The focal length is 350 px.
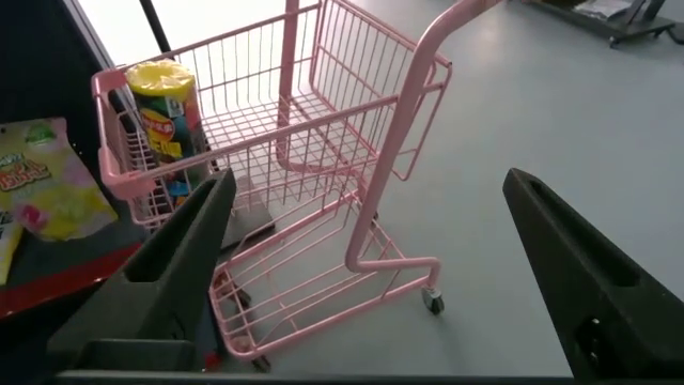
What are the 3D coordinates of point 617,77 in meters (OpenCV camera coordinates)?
(1.637, -0.701, 2.033)

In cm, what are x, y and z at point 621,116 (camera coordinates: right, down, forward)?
(144.7, -41.4, 177.2)

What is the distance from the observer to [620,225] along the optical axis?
1319 mm

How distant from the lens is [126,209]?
665 mm

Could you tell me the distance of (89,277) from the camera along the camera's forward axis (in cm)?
60.6

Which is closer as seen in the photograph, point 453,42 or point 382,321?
point 382,321

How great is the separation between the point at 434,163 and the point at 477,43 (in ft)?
4.312

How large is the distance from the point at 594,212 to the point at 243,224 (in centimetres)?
133.8

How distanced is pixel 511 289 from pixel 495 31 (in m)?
2.017

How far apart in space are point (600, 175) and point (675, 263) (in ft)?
1.409

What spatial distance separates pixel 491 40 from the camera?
233.5 centimetres

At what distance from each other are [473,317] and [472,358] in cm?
12.3

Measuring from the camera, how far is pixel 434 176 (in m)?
1.428

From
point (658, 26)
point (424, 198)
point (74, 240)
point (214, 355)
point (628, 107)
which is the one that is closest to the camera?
point (74, 240)

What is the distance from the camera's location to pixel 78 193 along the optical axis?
0.582m

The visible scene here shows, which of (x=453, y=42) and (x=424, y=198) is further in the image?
(x=453, y=42)

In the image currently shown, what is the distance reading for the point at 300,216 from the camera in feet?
4.133

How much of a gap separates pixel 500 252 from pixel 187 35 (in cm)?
213.0

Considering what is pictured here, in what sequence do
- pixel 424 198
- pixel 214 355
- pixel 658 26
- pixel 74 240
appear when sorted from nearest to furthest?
pixel 74 240, pixel 214 355, pixel 424 198, pixel 658 26

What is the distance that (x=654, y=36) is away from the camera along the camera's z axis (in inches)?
93.01

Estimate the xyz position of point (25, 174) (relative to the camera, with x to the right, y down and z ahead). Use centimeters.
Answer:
(-48.5, -3.5, 54.5)

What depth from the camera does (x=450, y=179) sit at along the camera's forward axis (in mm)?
1420

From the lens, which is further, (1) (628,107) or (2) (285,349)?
(1) (628,107)
